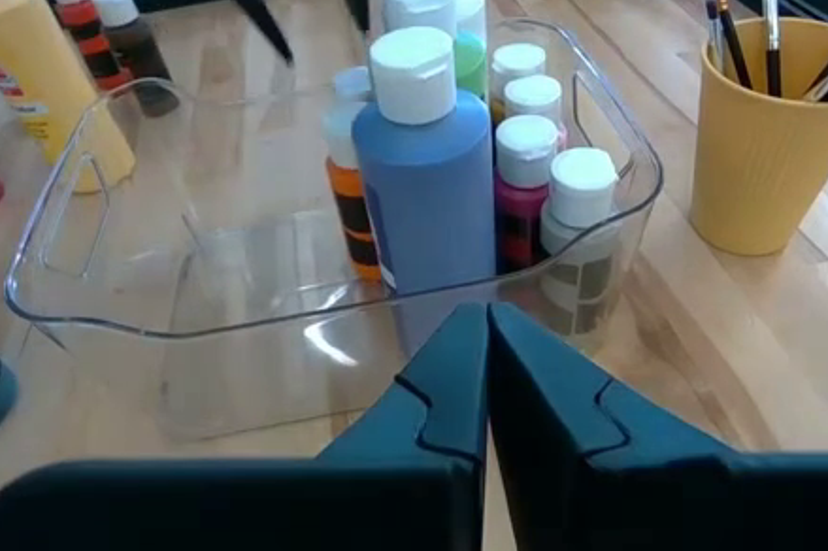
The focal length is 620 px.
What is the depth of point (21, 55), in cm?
36.3
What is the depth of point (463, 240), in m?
0.230
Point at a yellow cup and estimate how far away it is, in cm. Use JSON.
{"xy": [774, 140], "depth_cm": 27.7}
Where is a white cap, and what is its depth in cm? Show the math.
Pixel: (414, 51)
Edges: (410, 27), (416, 123)
Apparent size = sqrt((416 - 410)^2 + (123 - 27)^2) = 96 px
Physical size ≈ 3.2 cm
Distance = focal length * physical size / apparent size = 620 * 3.2 / 96 = 20.7 cm
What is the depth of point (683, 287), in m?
0.327
